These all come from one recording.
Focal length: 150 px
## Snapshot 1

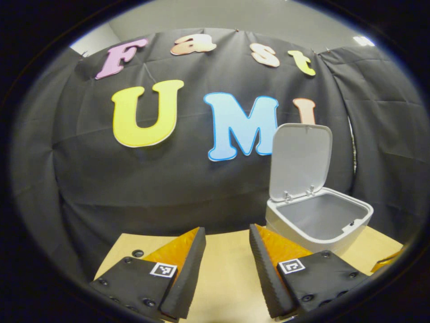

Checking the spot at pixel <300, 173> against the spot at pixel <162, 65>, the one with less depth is the spot at pixel <300, 173>.
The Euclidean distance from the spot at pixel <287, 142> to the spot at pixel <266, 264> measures 11.8 inches.
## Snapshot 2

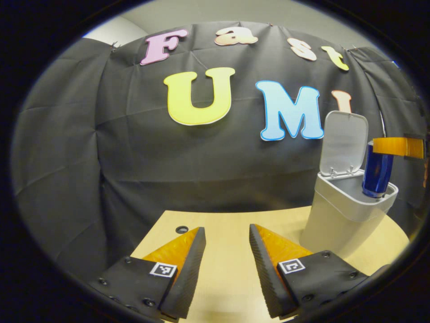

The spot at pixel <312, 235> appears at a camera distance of 12.6 inches.
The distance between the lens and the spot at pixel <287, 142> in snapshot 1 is 11.8 inches.
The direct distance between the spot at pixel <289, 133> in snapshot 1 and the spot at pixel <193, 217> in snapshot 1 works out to 22.5 inches.
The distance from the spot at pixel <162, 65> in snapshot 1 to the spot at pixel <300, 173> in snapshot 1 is 30.2 inches.
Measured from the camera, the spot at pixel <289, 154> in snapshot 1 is 12.1 inches away.
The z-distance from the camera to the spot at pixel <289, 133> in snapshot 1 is 11.6 inches.
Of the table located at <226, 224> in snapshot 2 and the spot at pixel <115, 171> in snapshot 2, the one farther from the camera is the spot at pixel <115, 171> in snapshot 2.
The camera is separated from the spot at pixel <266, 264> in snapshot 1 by 2.6 inches.
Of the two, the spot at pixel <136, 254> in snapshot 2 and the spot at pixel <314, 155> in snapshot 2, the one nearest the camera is the spot at pixel <136, 254> in snapshot 2.
